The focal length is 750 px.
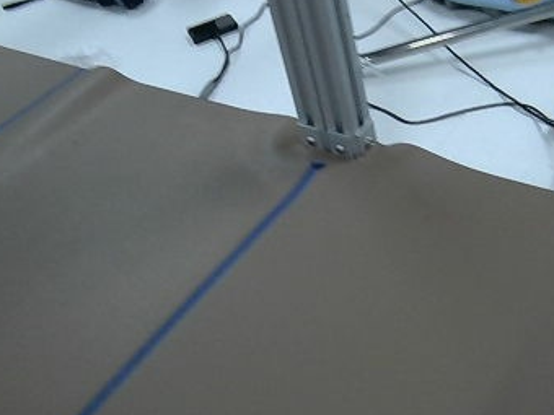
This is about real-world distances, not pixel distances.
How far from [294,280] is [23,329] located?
0.208 m

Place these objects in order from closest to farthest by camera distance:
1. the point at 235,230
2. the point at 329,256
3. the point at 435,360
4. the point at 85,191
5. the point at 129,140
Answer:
1. the point at 435,360
2. the point at 329,256
3. the point at 235,230
4. the point at 85,191
5. the point at 129,140

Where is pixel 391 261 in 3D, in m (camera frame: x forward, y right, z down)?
(0.541, 0.083, 0.039)

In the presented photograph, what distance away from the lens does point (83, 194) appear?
69.1cm

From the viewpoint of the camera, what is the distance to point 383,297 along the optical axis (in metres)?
0.518

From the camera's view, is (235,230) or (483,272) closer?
(483,272)

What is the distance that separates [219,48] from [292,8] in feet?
1.575

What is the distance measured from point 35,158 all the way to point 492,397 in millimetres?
508

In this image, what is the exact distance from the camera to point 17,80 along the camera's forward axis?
886 millimetres

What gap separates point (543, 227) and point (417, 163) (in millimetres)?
125

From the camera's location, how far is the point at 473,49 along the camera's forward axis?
2.986ft

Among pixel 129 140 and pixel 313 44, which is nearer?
pixel 313 44

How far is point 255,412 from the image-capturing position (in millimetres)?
474

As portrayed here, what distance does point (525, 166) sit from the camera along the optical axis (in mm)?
720

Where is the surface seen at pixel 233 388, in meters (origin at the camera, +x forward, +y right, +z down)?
(0.491, -0.028, 0.117)

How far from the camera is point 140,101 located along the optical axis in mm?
790

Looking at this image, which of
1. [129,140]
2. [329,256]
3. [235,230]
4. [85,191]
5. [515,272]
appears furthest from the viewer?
[129,140]

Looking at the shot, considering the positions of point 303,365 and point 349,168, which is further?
point 349,168

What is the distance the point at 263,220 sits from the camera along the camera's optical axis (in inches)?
23.91

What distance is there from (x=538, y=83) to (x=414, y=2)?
0.933 ft

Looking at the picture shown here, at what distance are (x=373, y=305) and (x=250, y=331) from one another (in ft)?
0.287

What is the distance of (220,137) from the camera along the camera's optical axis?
0.709m

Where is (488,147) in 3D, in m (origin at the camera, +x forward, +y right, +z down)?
(0.762, 0.217, -0.062)
